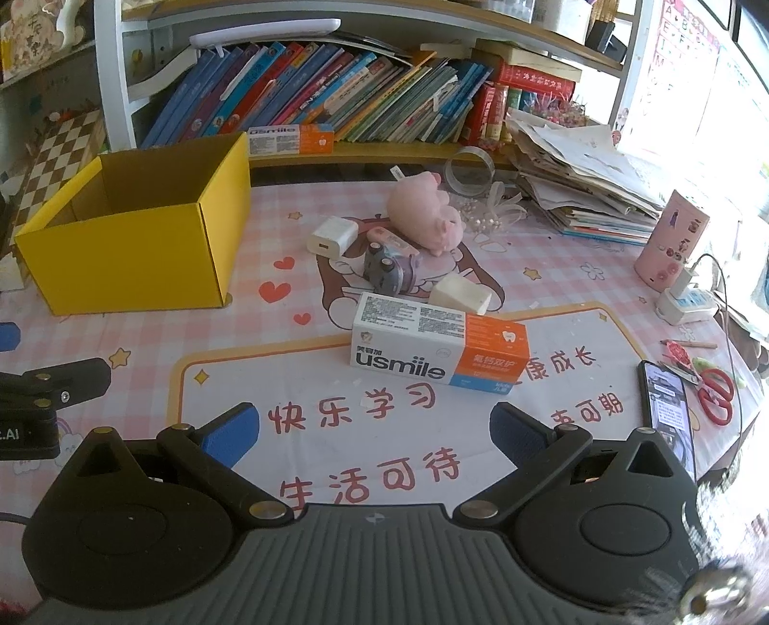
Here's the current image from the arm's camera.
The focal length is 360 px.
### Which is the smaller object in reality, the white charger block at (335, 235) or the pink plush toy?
white charger block

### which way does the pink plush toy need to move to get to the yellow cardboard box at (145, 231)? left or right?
left

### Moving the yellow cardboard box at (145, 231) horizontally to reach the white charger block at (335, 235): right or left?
right

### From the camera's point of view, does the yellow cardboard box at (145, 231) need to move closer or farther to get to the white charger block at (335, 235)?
farther

